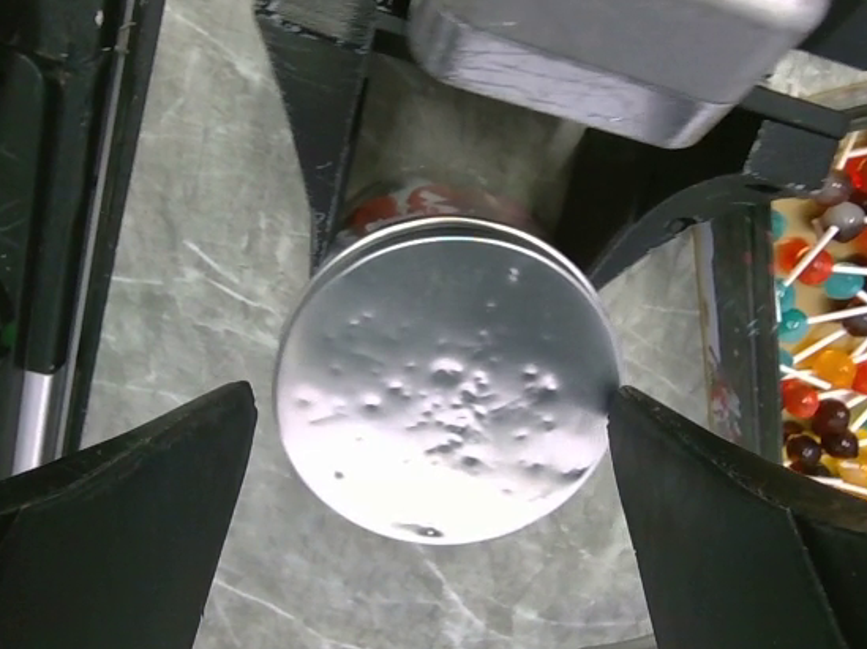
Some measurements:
Is the lid @ (444, 381)'s width bigger than 5 centimetres?
Yes.

